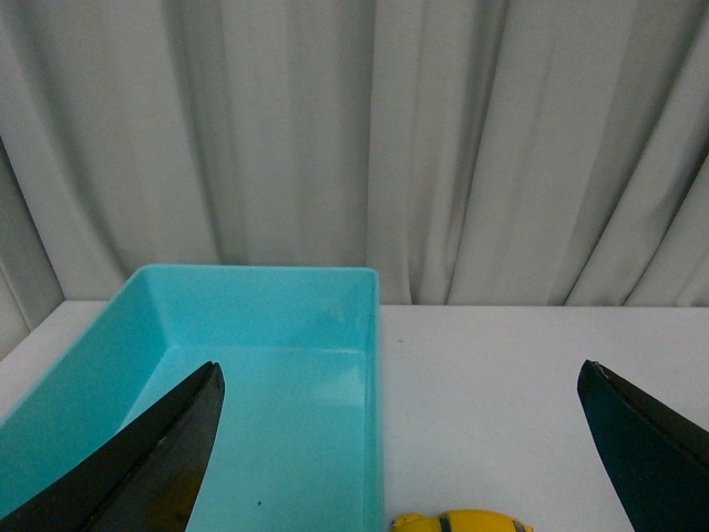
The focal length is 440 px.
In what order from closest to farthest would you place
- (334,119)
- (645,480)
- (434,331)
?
(645,480), (334,119), (434,331)

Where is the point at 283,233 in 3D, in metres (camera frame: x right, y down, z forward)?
(-0.079, -0.044, 0.493)

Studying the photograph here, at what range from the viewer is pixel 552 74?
15.57 inches

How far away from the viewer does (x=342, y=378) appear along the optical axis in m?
0.446

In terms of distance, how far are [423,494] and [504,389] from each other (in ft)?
0.490

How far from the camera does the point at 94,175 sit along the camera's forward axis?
474 mm

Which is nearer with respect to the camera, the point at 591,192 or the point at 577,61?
the point at 577,61

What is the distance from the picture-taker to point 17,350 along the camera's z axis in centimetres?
49.0

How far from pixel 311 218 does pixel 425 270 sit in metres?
0.150

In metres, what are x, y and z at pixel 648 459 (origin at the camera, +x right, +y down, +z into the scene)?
(0.054, 0.034, 0.080)

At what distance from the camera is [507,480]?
36.1 centimetres

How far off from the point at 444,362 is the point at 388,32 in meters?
0.326

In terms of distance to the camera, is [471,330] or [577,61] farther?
[471,330]

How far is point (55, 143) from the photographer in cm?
44.1

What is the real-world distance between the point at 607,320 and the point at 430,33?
400 millimetres

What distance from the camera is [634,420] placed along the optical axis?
0.082m

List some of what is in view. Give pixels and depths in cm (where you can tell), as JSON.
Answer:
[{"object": "yellow beetle toy", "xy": [460, 521]}, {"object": "turquoise bin", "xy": [373, 334], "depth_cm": 37.8}]

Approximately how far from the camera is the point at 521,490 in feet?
1.159
